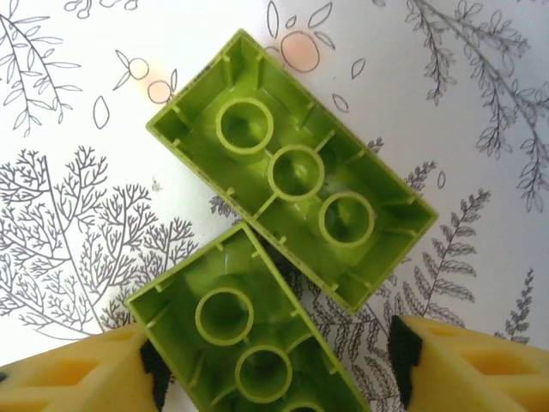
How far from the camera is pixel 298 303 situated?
7.8 cm

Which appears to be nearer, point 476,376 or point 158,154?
point 476,376

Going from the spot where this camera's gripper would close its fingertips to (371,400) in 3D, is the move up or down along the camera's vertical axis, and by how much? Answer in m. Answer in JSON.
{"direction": "down", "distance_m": 0.023}

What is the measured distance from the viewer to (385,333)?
10.0cm

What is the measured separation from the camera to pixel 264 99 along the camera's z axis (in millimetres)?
96

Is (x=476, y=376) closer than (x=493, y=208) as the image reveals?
Yes

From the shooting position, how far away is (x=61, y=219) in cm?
9.4

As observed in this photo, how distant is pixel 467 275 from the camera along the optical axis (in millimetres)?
103

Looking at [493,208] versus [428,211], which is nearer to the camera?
[428,211]

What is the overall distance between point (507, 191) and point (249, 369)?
94 mm

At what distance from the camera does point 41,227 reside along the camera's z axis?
93mm

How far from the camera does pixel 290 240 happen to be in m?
0.093

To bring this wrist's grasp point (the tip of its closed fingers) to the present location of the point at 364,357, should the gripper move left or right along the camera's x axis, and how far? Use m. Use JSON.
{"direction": "right", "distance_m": 0.025}

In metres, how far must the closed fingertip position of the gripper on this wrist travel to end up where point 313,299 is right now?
0.014

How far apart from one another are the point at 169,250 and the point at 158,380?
3.5cm

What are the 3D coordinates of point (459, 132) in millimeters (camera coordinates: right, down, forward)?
(57, -23, 104)

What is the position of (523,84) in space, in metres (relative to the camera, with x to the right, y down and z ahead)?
(0.079, -0.039, 0.106)

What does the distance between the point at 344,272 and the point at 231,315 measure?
3.3 cm

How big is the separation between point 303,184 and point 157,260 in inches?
1.83

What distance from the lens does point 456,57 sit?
0.343 feet

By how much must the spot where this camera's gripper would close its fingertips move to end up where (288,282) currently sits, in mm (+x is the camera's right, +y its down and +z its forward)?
(2, -13, 5)

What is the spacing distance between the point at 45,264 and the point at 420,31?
0.431ft

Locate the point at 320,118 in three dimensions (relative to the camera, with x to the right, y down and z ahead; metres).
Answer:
(0.011, -0.022, 0.085)

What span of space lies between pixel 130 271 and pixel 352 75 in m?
0.087

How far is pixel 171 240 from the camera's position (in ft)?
0.315
